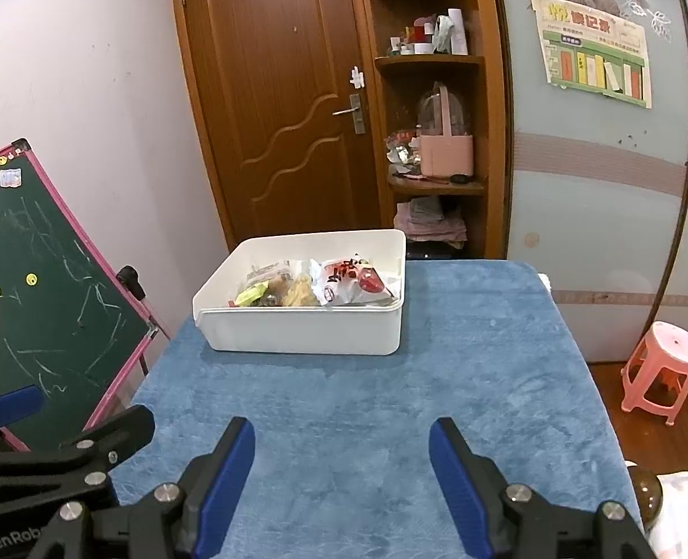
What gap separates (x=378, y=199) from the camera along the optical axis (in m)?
1.67

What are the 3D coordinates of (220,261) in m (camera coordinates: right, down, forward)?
(-0.665, -0.109, 1.815)

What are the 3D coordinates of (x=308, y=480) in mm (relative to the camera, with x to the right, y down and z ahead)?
(-37, 205, 313)

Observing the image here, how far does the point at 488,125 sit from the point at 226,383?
35.09 inches

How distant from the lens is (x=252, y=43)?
1.33 metres

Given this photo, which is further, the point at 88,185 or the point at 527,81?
the point at 88,185

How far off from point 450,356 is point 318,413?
19.3 centimetres

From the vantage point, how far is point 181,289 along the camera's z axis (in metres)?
1.46

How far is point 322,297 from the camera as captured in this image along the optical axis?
1.407 feet

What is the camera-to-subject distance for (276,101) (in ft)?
4.84

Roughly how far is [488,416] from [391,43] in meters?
1.47

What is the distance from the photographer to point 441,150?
3.444 feet

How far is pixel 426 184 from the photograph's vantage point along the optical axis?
106.3 centimetres

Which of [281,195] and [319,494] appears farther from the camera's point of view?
[281,195]

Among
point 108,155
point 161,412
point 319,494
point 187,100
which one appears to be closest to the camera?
point 319,494

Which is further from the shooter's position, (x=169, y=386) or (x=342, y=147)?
(x=342, y=147)

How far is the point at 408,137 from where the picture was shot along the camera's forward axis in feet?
4.46

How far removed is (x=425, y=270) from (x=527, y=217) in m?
0.54

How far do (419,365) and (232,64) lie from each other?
1627 millimetres

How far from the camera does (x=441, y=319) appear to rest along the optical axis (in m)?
0.52

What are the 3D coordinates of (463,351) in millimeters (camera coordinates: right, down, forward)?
(164, 96, 451)

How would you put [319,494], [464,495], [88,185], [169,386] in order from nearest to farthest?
[464,495] < [319,494] < [169,386] < [88,185]

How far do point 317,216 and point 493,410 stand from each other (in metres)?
1.51
